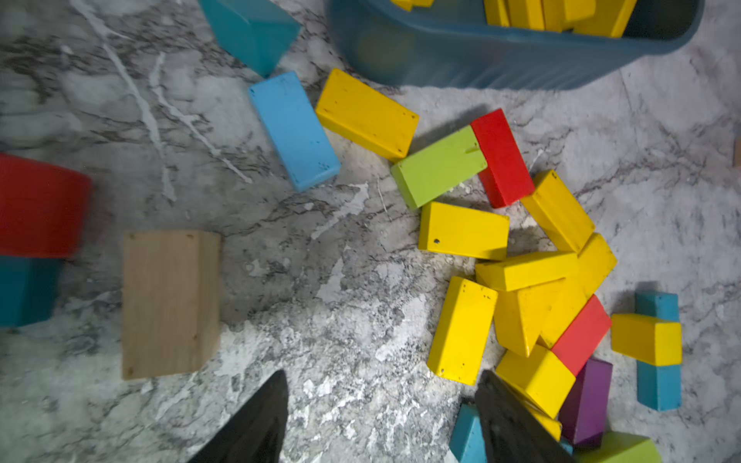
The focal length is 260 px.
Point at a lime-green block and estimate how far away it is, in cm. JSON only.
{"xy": [428, 172], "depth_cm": 16.1}
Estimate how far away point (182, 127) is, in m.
0.14
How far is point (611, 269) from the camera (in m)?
0.20
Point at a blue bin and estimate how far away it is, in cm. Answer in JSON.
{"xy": [438, 47], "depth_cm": 12.3}
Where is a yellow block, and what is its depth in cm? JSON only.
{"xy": [461, 335], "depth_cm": 16.3}
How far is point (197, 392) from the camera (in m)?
0.14
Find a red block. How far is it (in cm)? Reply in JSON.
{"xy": [505, 177], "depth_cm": 17.6}
